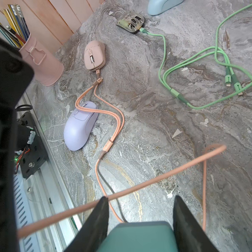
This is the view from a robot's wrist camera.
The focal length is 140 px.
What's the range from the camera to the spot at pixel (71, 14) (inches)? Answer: 22.6in
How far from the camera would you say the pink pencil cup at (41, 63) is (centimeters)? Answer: 43.5cm
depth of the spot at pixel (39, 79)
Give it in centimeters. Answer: 46.7cm
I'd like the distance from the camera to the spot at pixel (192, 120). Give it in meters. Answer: 0.235m
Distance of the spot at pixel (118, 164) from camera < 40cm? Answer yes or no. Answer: yes
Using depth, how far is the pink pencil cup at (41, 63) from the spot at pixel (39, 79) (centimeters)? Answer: 5.2cm
